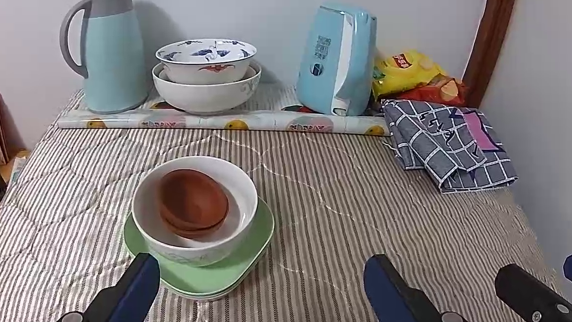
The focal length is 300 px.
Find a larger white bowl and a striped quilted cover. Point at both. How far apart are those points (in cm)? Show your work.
Larger white bowl: pixel (207, 94), depth ≈ 45.3 cm
Striped quilted cover: pixel (316, 219), depth ≈ 37.6 cm
Gap in the image plane ≈ 23.6 cm
Depth gap = 45.3 - 37.6 = 7.7 cm
Total distance = sqrt(gap in the image plane^2 + depth gap^2) = sqrt(23.6^2 + 7.7^2) = 24.8 cm
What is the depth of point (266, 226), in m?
0.313
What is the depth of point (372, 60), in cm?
51.0
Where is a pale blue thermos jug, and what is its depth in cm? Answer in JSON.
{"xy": [114, 45], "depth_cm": 43.8}
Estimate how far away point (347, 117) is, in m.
0.509
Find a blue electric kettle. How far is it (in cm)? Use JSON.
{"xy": [339, 61], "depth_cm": 48.2}
